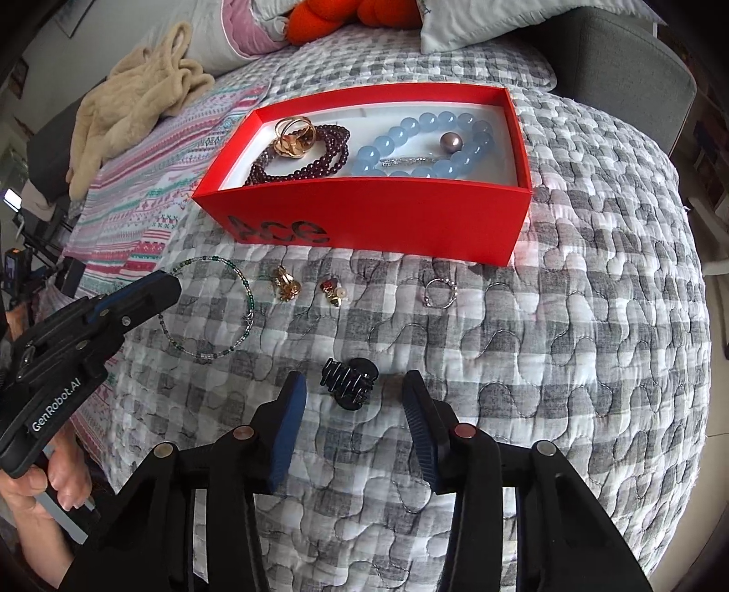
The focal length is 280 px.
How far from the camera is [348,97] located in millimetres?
146

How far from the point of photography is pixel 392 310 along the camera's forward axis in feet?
0.47

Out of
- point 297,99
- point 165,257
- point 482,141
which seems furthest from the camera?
point 165,257

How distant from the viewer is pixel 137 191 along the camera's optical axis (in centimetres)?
44.6

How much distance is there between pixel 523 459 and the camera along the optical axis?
0.06 meters

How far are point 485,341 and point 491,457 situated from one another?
0.07m

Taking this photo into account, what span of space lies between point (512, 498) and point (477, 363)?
7.0cm

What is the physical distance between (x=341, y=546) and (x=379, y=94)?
0.844 ft

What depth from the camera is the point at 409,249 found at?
0.15m

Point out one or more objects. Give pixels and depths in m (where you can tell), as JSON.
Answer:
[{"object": "black hair clip", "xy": [349, 383], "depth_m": 0.119}, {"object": "silver ring", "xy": [440, 292]}, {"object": "green beaded bracelet", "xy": [210, 314]}]

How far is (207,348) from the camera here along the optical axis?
6.44 inches

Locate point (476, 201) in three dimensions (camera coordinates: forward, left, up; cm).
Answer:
(9.6, -4.6, 4.1)

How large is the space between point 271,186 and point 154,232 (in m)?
0.31

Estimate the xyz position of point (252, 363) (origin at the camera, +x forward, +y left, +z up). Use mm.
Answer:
(152, 60, -32)

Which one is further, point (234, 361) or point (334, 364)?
point (234, 361)

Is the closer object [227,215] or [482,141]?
[482,141]

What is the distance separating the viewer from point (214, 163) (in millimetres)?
149

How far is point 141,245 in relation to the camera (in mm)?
309
